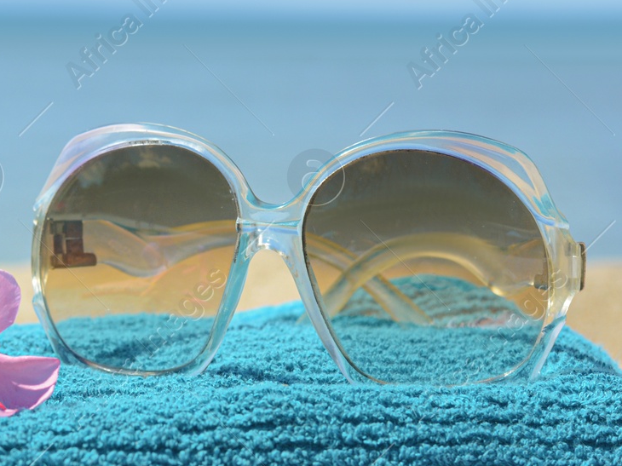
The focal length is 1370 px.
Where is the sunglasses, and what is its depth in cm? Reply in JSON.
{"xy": [343, 247], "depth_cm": 37.1}
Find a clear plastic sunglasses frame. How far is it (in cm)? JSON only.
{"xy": [290, 230], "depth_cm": 37.2}
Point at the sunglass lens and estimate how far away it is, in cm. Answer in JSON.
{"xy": [429, 267], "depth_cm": 36.9}
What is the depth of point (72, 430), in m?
0.315
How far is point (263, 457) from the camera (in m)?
0.313
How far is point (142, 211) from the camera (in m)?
0.378
